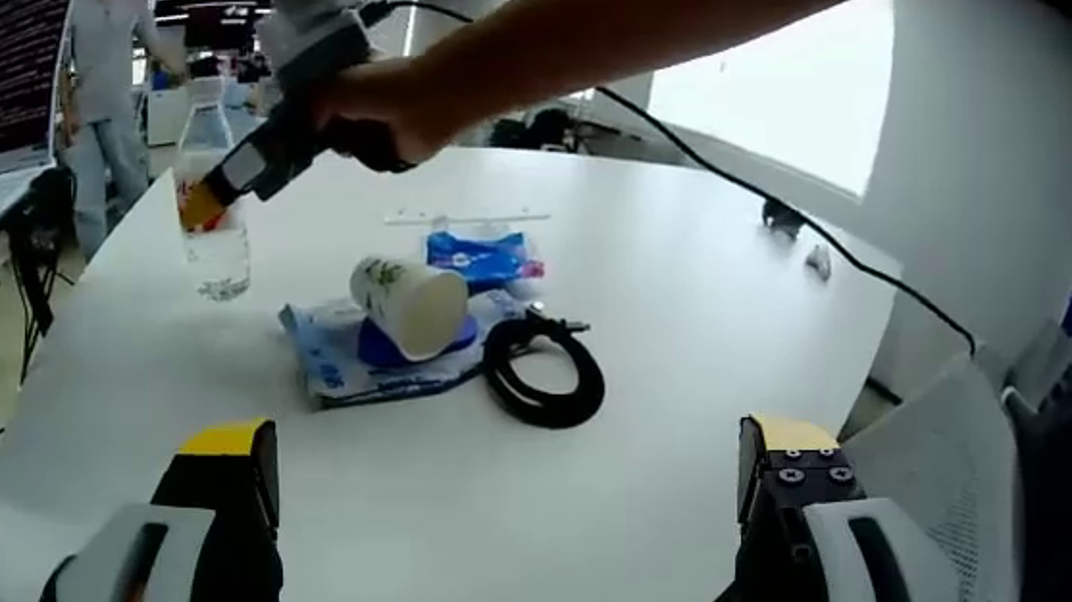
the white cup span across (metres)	0.064
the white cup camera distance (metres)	0.291
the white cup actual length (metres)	0.090
